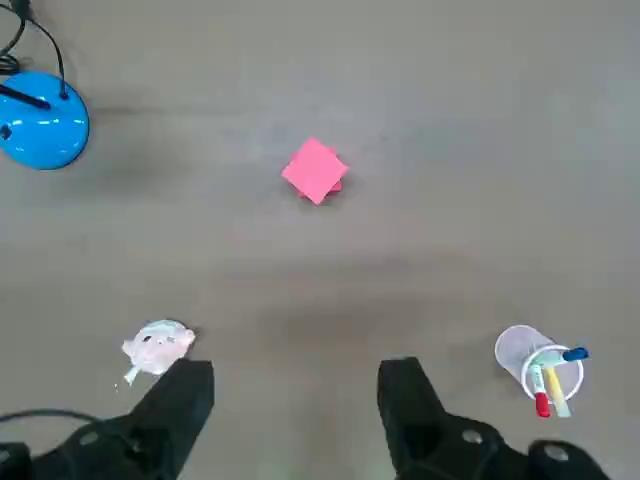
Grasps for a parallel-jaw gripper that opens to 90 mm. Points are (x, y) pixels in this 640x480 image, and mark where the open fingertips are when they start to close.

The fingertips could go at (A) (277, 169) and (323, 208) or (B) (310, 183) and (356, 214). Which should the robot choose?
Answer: A

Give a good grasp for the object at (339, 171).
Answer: [[290, 151], [338, 191]]

